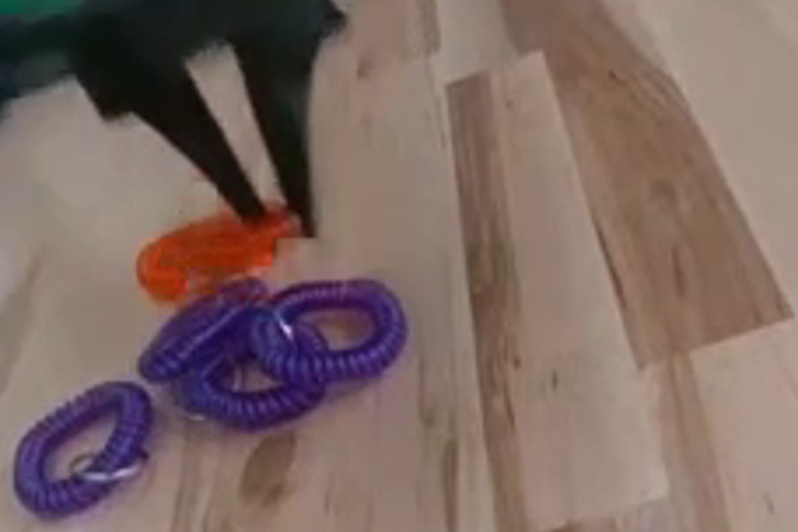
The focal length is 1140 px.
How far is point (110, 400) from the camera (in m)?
0.375
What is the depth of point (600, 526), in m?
0.266
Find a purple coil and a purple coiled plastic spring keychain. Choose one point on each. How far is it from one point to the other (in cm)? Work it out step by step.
Purple coil: at (54, 495), depth ≈ 34.7 cm
Purple coiled plastic spring keychain: at (201, 330), depth ≈ 36.5 cm
Difference in the image plane ≈ 6.6 cm
Depth difference = 36.5 - 34.7 = 1.8 cm
Distance = √(difference in the image plane² + depth difference²) = √(6.6² + 1.8²) = 6.8 cm
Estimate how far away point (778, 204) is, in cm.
33.8
